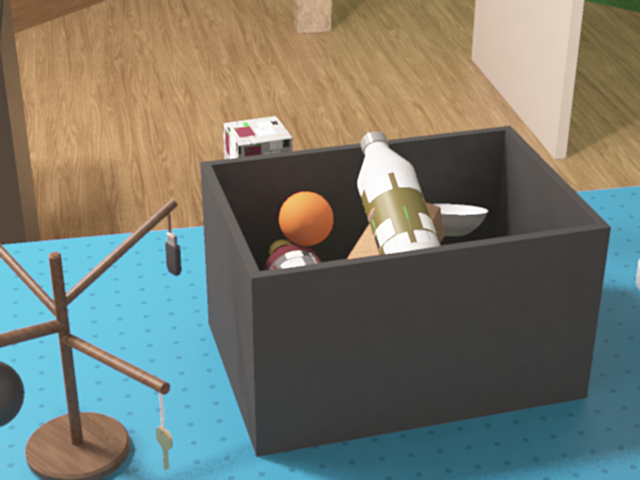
Distance of the USB stick at column 173, row 255 from the lens? 1.25 meters
What distance is the spot at pixel column 572, row 315 from the camera at? 1.29 meters
Which is the closer of the two, the key at column 165, row 443 or the spot at pixel column 603, row 210? the key at column 165, row 443
Could you estimate how far the bottle at column 393, row 199 is from the camera? 1.27 meters
